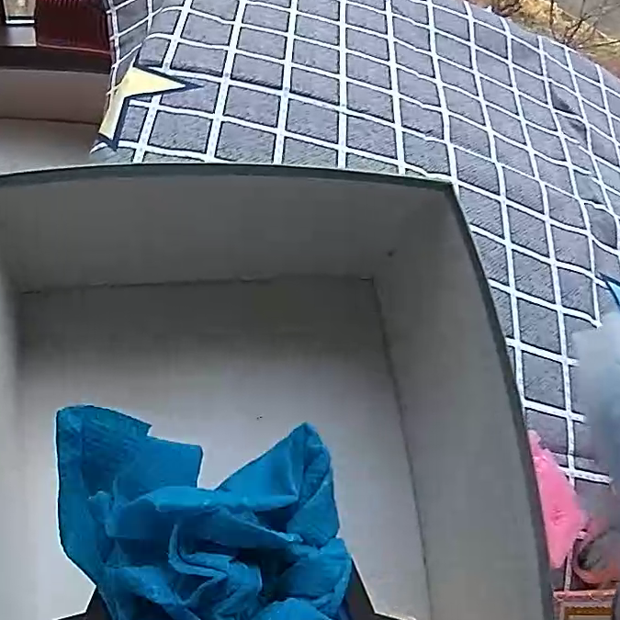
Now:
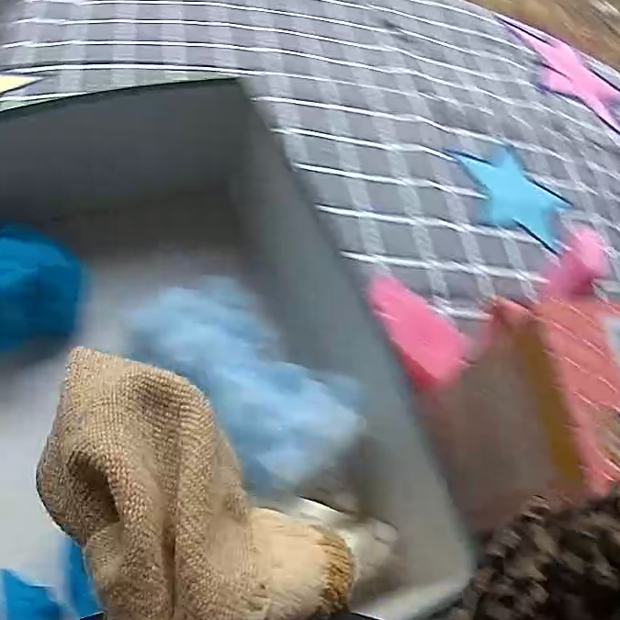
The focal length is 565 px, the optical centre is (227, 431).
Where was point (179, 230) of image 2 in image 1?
[327, 327]
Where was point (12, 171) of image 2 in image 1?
[154, 228]
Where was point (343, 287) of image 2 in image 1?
[517, 491]
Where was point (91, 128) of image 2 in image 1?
[263, 201]
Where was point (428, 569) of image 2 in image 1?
out of view
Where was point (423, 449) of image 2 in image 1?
out of view
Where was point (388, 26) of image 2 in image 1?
[560, 106]
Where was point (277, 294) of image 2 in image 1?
[424, 439]
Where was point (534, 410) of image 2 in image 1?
out of view
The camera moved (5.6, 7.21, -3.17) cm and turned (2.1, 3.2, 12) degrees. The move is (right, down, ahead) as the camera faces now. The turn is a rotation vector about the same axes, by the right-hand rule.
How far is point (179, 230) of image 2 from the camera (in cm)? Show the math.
Same point in image 1: (327, 327)
Lens distortion: too large to triangulate
Depth by eye ≈ 33.7 cm
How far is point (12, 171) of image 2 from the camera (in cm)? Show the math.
Same point in image 1: (154, 228)
Lens distortion: too large to triangulate
Depth by eye ≈ 27.3 cm
